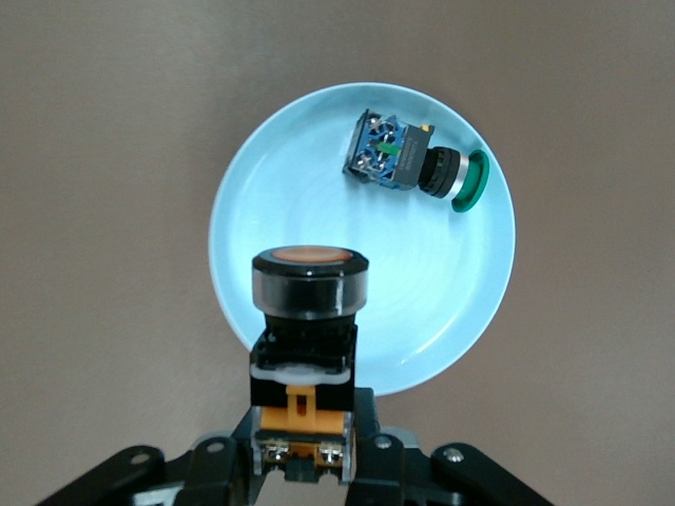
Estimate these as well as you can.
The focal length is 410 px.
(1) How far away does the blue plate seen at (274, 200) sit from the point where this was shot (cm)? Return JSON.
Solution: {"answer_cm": 24}
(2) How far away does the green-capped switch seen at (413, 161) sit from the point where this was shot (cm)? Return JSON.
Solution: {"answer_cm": 22}
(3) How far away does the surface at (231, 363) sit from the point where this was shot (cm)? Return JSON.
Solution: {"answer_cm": 25}
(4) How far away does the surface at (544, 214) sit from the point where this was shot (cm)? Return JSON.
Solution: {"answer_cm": 28}
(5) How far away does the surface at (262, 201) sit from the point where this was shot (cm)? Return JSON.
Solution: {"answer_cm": 24}
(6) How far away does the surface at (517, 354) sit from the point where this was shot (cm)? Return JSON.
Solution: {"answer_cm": 29}
